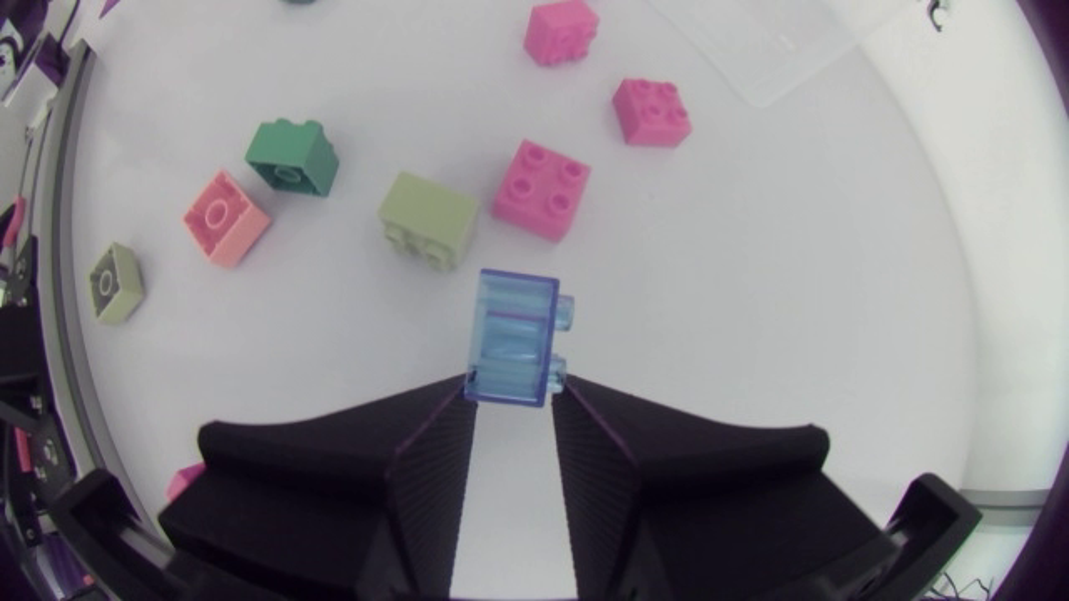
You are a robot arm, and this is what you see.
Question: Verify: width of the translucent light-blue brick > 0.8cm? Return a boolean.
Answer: True

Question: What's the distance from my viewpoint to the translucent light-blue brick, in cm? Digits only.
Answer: 9.4

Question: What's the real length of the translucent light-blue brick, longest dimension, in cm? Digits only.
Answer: 3.3

